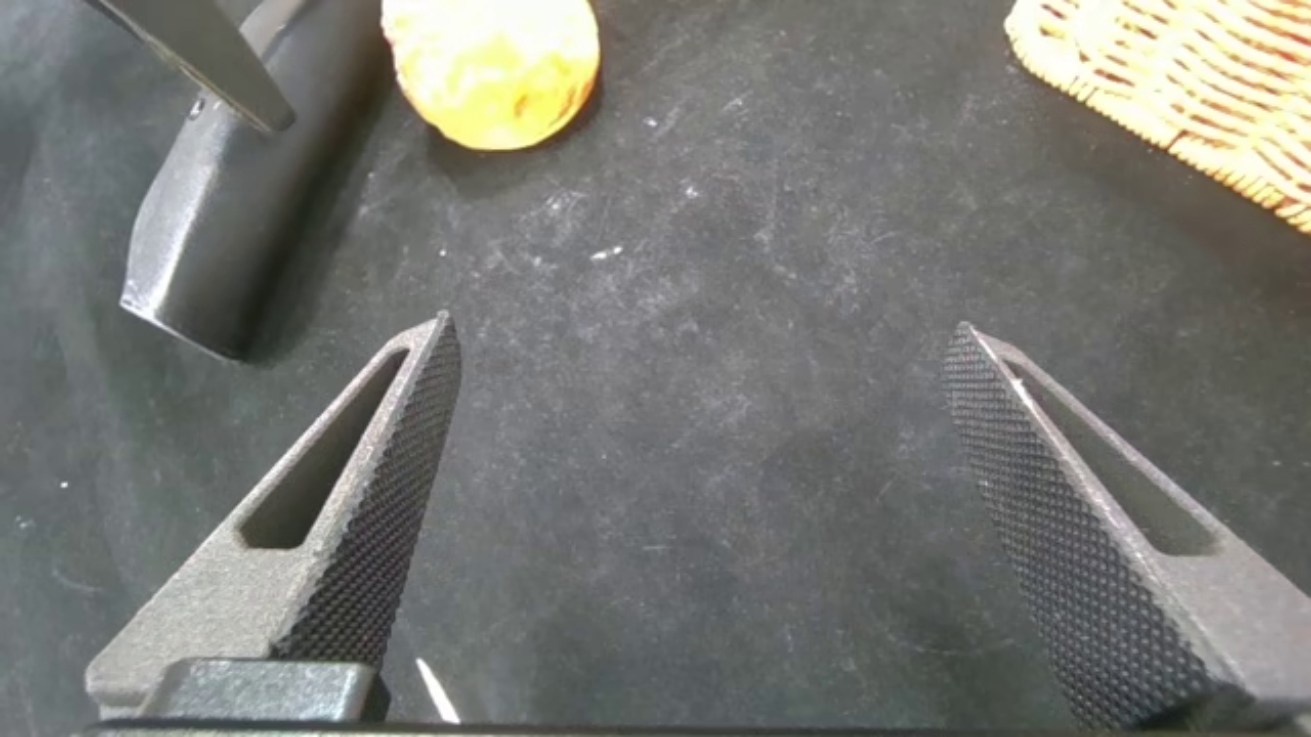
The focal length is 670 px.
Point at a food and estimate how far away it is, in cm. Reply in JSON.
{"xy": [498, 58], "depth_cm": 22.3}
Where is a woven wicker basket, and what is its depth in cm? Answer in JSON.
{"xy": [1191, 68], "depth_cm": 17.7}
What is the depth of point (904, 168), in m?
0.215
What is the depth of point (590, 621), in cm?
19.2
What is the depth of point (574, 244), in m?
0.235
